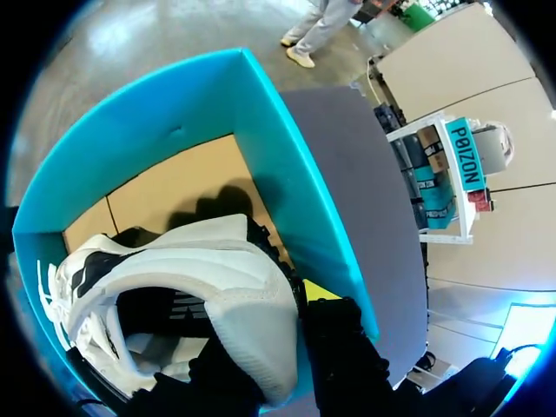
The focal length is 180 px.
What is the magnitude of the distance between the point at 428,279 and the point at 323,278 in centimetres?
203.2

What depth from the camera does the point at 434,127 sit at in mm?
718

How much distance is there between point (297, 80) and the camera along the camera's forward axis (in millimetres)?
1176

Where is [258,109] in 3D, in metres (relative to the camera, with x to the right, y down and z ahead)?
(-0.026, -0.084, 0.130)

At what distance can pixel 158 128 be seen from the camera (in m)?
0.134

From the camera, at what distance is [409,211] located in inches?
14.51

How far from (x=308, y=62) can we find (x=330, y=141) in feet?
5.013

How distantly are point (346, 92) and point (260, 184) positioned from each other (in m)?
0.293

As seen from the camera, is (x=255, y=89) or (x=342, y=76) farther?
(x=342, y=76)

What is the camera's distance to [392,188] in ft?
1.136

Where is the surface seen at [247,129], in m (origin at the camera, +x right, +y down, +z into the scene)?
(-0.045, -0.088, 0.173)

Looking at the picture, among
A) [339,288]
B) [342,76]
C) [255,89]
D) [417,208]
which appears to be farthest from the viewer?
[342,76]

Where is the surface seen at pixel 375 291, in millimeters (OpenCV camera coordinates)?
(173, 157, 317)

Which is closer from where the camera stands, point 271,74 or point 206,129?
point 206,129

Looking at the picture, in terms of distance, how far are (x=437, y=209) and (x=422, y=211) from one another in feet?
0.415

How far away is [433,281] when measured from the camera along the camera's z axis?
1399mm

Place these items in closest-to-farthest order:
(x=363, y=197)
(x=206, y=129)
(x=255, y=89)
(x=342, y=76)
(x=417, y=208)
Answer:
(x=255, y=89) → (x=206, y=129) → (x=363, y=197) → (x=417, y=208) → (x=342, y=76)

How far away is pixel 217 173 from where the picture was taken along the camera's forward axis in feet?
0.723

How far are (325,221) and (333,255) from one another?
32 millimetres

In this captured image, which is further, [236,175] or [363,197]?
[363,197]

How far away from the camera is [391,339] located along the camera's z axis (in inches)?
13.47

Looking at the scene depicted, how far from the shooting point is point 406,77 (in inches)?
48.30

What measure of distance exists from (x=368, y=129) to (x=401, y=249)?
27.5cm
